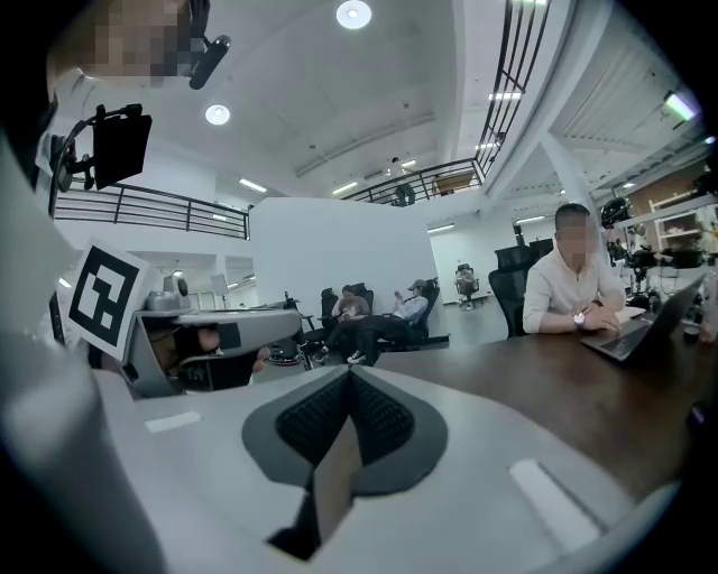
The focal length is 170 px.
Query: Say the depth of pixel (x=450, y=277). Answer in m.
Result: 4.308 metres, roughly.
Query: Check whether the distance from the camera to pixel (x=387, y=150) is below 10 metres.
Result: Yes
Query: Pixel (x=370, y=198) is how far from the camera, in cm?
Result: Its depth is about 422.8 centimetres.
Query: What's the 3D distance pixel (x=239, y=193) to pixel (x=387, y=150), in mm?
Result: They're about 5582 millimetres apart.
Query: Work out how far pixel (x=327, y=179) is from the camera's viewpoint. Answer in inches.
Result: Looks like 249.7 inches.
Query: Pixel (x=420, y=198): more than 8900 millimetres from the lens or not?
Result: No
